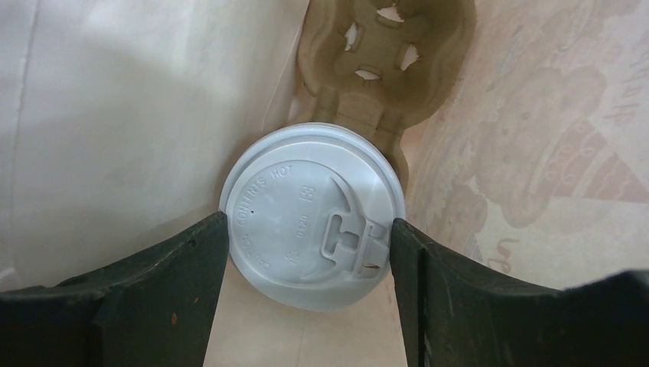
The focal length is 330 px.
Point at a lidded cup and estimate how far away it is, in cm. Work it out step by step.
Pixel: (298, 206)
Edge pixels: (282, 302), (337, 126)
Span in the image = √((337 − 282)² + (302 − 126)²) = 184 px
Real span ≈ 8.3 cm
Depth = focal length × real span ÷ span in the image = 330 × 8.3 ÷ 184 = 14.9 cm
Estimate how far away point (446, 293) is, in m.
0.078
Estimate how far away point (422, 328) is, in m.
0.097
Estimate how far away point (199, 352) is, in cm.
11.3
